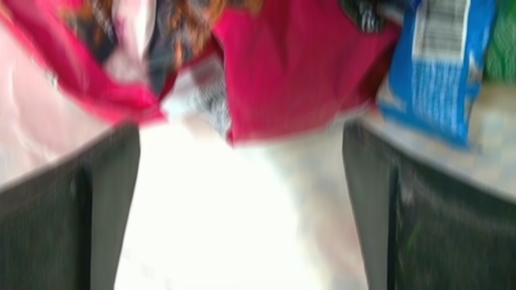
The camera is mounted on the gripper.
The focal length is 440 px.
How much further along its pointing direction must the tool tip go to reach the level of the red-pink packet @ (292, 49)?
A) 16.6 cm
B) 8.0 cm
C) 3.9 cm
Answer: C
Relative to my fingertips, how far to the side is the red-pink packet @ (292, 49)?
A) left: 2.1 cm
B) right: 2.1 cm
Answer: B
